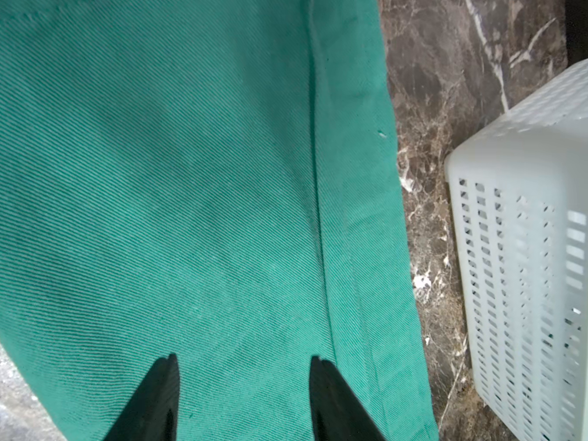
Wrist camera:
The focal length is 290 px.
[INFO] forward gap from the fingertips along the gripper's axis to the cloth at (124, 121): 2.7 inches
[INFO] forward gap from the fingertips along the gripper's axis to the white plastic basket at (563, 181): 3.3 inches
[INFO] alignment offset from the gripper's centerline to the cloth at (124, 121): 2.2 inches left, 2.4 inches up
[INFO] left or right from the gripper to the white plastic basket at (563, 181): Right
